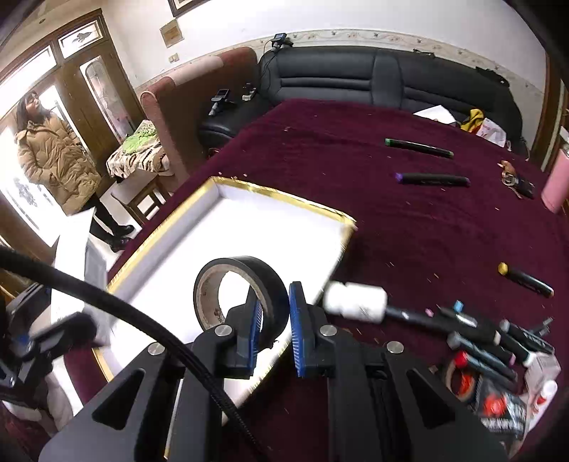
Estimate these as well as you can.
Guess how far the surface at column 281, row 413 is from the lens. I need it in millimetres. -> Approximately 145 mm.
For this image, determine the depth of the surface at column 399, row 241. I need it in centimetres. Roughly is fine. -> Approximately 22 cm.
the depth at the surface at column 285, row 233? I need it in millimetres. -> Approximately 254 mm.
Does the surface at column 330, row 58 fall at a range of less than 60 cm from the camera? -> No.
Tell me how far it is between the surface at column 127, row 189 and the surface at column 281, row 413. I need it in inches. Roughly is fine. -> Approximately 52 in.
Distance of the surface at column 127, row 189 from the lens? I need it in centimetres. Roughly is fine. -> Approximately 106 cm.
